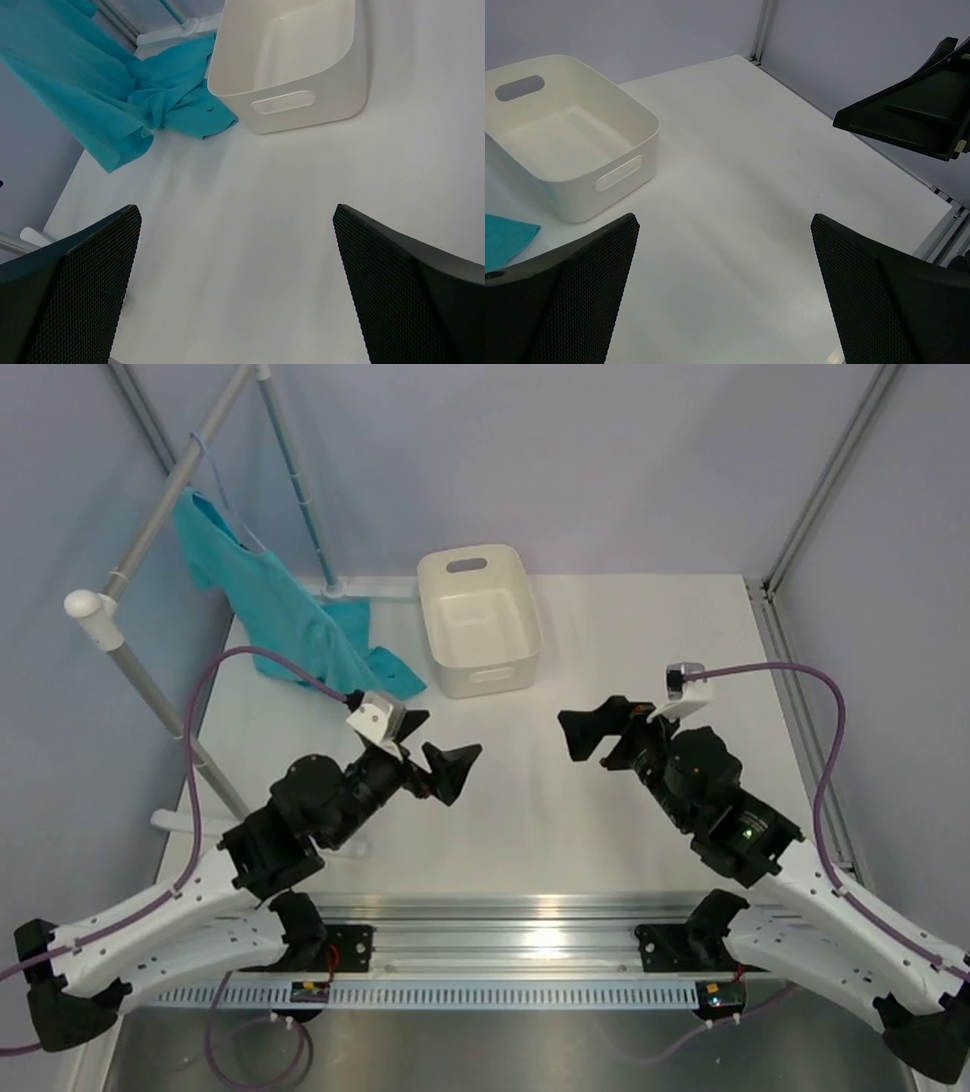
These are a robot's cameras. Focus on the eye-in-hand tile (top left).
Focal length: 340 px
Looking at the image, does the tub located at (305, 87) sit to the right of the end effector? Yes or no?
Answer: Yes
